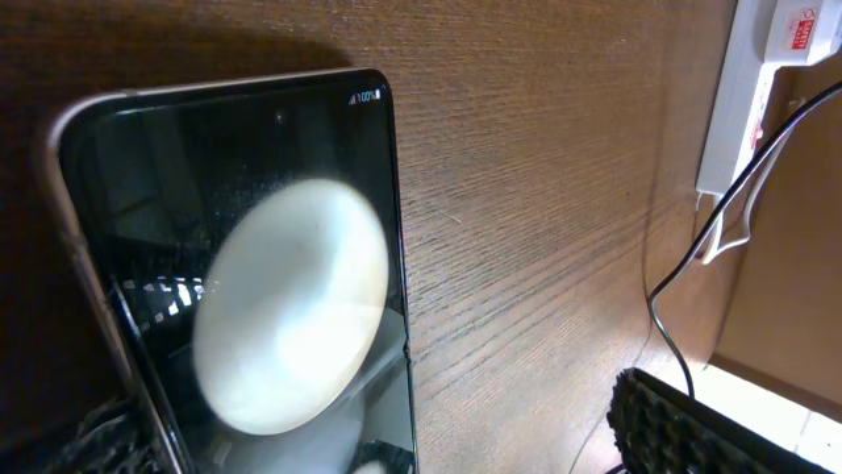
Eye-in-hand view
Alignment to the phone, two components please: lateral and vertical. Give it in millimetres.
Just 42 millimeters to the left and 53 millimeters up.
